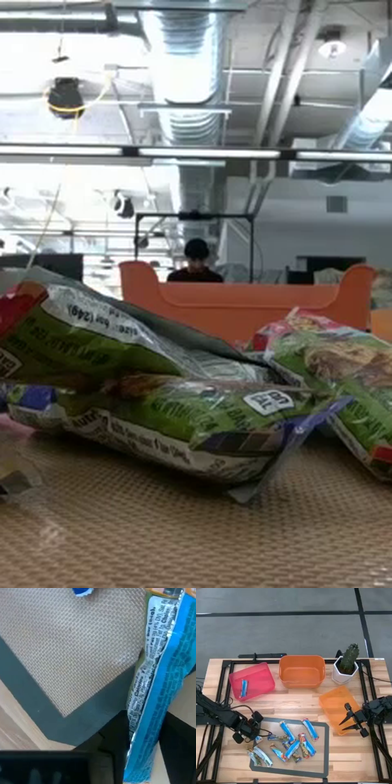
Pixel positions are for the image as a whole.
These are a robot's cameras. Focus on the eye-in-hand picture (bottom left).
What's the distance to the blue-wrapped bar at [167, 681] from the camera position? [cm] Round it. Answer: 8
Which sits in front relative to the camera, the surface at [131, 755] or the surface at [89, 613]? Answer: surface at [131, 755]
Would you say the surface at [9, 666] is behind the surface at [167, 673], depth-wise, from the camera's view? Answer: Yes.
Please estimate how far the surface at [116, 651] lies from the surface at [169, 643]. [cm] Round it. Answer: 4
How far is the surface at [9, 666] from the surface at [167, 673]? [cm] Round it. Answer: 12
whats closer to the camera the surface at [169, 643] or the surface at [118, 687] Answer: surface at [169, 643]
